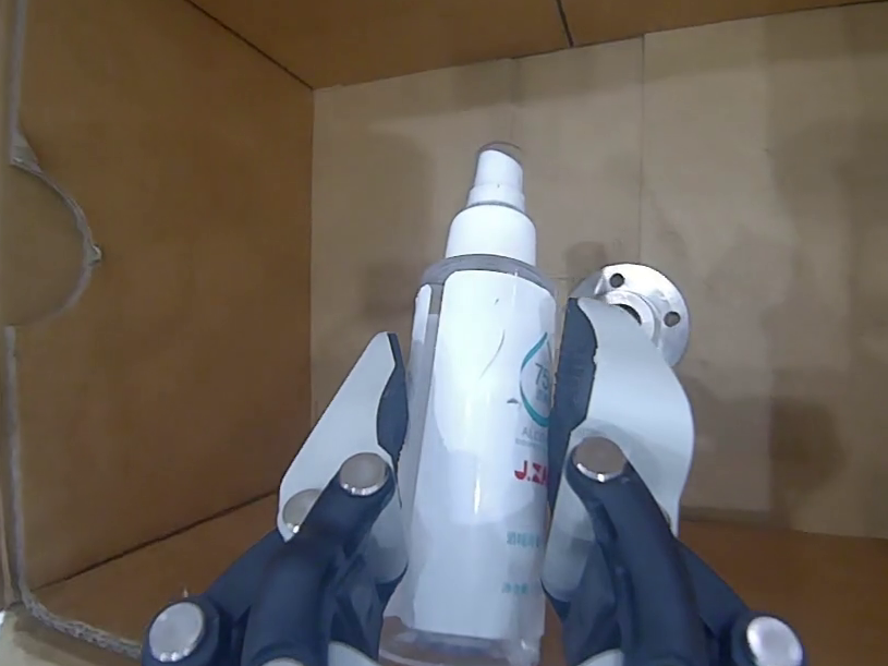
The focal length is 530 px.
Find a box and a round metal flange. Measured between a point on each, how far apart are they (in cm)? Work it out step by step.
Box: pixel (150, 124), depth ≈ 20.9 cm
Round metal flange: pixel (634, 288), depth ≈ 23.2 cm
Difference across the image ≈ 21.2 cm
Depth difference = 23.2 - 20.9 = 2.3 cm
Straight-line distance = sqrt(difference across the image^2 + depth difference^2) = sqrt(21.2^2 + 2.3^2) = 21.3 cm
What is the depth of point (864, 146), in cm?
20.5
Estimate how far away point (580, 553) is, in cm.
8.6
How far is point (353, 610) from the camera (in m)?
0.077
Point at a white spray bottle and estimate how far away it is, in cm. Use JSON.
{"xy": [465, 607], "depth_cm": 10.0}
